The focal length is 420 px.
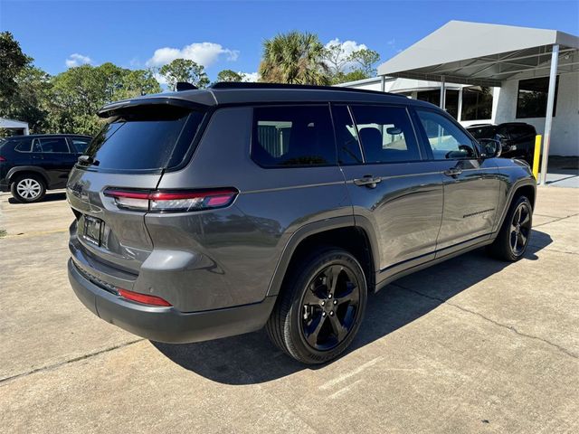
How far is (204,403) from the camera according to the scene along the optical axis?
2.48 metres

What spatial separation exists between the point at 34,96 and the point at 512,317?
57424mm

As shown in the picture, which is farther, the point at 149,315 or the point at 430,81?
the point at 430,81

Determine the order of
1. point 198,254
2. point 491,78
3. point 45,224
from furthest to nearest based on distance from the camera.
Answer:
point 491,78 > point 45,224 > point 198,254

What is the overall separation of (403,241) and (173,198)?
76.6 inches

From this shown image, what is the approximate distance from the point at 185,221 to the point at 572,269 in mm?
4518

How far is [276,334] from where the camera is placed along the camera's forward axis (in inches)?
106

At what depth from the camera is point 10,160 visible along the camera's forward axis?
10281 millimetres

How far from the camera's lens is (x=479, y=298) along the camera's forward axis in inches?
155

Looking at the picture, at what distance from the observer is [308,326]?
280 centimetres

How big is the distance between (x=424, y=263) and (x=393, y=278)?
1.51ft

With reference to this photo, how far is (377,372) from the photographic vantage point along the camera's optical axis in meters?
2.77

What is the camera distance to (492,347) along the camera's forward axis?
3.06 metres

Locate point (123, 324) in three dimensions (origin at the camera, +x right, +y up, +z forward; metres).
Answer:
(-0.95, -0.61, 2.39)

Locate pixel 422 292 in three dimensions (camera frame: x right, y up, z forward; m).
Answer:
(1.32, -0.74, 4.13)

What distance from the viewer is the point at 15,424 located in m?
2.33

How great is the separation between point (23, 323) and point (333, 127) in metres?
3.07

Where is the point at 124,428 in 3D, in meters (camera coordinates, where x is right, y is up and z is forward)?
(-0.90, -1.15, 2.28)

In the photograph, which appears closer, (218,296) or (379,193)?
(218,296)

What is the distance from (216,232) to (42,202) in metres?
10.3

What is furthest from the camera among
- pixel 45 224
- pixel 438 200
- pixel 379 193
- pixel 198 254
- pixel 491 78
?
pixel 491 78

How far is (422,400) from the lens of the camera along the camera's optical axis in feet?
8.11

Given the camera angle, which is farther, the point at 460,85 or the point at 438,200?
the point at 460,85
